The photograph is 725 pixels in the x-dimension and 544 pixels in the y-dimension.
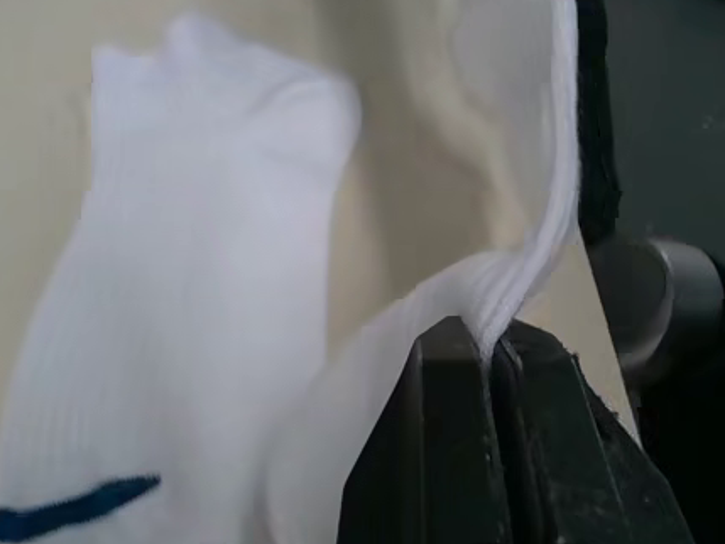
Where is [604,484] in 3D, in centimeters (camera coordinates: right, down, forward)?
(2.2, 1.9, 5.9)

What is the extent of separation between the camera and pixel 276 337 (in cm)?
20.3

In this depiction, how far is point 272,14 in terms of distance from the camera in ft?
0.989

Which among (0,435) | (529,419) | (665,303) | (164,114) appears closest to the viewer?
(529,419)

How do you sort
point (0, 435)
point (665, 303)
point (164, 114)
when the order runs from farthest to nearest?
point (665, 303), point (164, 114), point (0, 435)

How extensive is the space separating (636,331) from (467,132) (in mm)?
182

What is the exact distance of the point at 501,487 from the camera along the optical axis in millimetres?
59

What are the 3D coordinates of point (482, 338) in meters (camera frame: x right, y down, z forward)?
(0.015, 0.008, 0.084)

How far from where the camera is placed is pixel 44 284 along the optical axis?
8.07 inches

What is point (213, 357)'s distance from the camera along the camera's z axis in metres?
0.196

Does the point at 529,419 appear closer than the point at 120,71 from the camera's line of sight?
Yes

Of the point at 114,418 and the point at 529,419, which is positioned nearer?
the point at 529,419

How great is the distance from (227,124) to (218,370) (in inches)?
4.10

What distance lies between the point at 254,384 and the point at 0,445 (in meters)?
0.064

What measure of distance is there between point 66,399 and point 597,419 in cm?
15.6

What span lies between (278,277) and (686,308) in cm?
25.6

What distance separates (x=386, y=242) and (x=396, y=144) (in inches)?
1.96

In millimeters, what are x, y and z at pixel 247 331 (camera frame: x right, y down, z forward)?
(-34, 18, 203)

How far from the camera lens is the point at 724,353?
0.350 m

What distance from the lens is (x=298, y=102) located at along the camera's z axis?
10.56 inches

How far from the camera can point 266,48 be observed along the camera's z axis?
0.937 ft

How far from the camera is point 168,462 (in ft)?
0.580

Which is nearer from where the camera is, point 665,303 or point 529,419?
point 529,419
